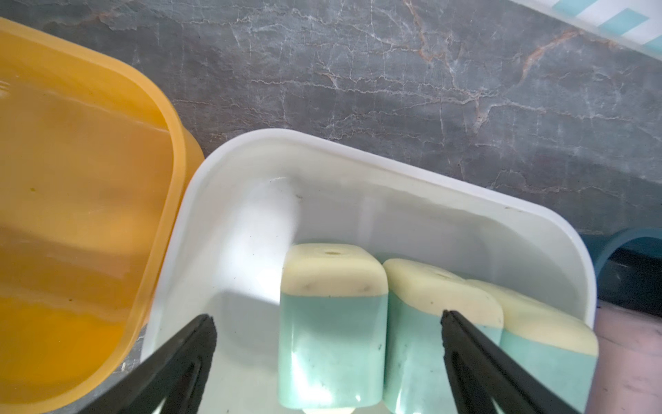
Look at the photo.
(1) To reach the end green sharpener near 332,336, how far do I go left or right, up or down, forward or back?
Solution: That's 0.3 cm to the right, 1.5 cm down and 0.9 cm forward.
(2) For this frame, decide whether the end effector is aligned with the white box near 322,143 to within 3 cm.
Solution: No.
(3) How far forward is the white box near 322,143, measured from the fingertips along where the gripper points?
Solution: 6.7 cm forward.
